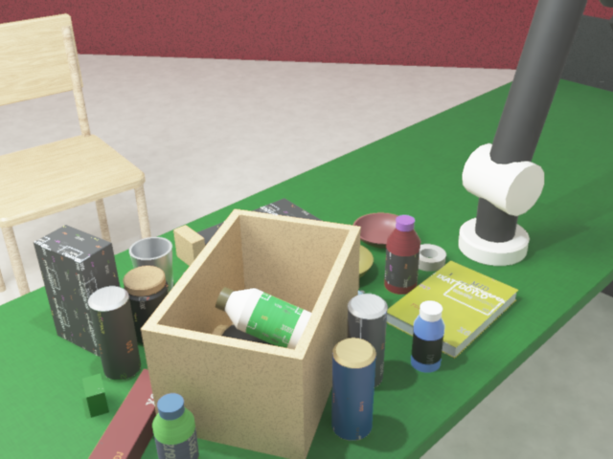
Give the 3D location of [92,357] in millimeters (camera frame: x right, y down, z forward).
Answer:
(-320, 191, 1025)

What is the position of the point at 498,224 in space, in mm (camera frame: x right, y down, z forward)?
(340, -9, 1197)

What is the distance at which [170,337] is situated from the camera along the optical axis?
80.6 centimetres

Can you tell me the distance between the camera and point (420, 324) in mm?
955

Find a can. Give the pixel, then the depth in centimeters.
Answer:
[115, 333], 93.2 centimeters

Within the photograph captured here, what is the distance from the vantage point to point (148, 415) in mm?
876

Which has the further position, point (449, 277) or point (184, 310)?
point (449, 277)

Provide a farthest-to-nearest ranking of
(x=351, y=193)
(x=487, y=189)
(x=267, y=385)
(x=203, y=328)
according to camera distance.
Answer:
(x=351, y=193) > (x=487, y=189) > (x=203, y=328) > (x=267, y=385)

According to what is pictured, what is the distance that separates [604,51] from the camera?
6.404 feet

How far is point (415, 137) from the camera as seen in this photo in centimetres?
171.1

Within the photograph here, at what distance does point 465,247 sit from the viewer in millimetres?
1234

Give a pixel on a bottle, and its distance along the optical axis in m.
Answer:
(427, 338), 0.953 m

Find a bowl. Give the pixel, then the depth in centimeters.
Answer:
(375, 229), 132.0 centimeters

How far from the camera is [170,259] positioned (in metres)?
1.076

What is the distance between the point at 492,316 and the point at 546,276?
0.579 ft

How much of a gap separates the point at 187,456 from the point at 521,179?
0.693 m

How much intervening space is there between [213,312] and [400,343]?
289 mm

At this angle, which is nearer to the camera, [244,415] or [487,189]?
[244,415]

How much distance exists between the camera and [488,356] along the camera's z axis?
3.324 feet

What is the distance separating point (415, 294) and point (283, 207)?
1.159 feet
